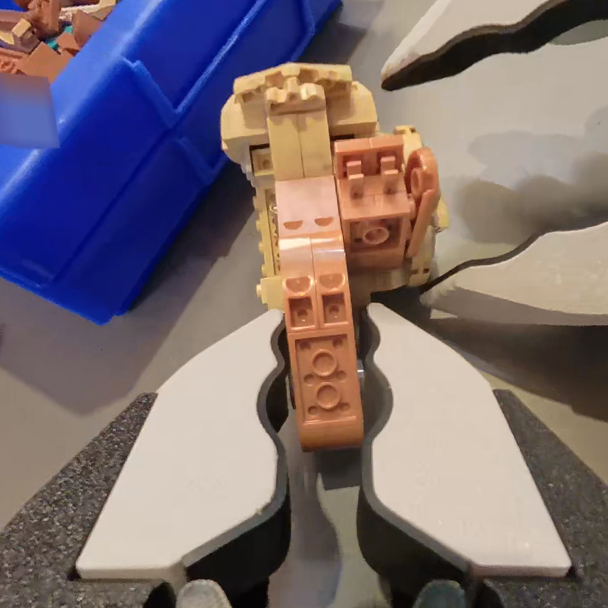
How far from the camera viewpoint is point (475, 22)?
0.387ft

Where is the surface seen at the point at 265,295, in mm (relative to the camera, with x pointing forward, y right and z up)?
(140, -11, 2)

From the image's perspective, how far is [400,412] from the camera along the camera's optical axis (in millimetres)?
86

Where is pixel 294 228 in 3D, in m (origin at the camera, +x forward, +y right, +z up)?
(0.121, -0.002, 0.018)

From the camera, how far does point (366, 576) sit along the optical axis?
131 millimetres

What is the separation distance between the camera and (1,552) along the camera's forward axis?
64 mm

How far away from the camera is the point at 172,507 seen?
70 millimetres

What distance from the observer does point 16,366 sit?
19.3cm

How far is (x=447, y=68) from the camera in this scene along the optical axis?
5.21 inches

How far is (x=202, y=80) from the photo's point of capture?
6.03 inches

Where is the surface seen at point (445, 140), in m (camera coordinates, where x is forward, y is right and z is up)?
(0.191, 0.058, 0.064)

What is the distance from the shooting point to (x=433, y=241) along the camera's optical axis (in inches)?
5.26
